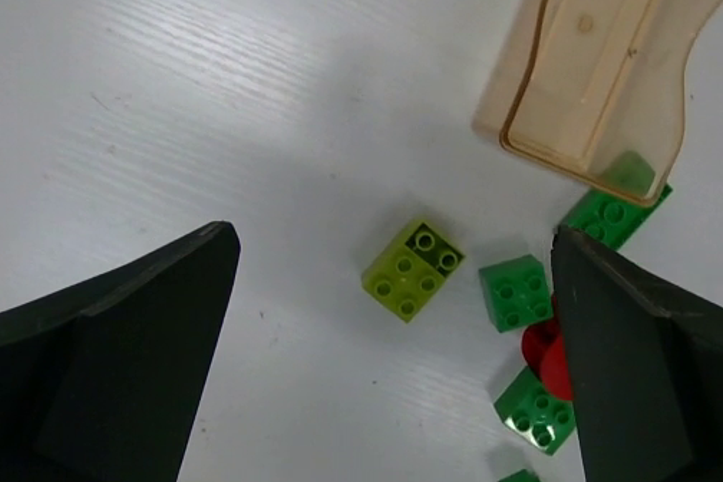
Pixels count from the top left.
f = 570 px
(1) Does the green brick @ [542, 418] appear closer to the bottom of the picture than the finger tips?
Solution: yes
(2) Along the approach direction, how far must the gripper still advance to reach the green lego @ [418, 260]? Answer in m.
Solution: 0.067
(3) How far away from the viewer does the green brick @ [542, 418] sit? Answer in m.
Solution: 0.309
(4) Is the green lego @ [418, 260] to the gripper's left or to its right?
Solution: right
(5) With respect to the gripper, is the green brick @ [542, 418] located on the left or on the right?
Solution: right
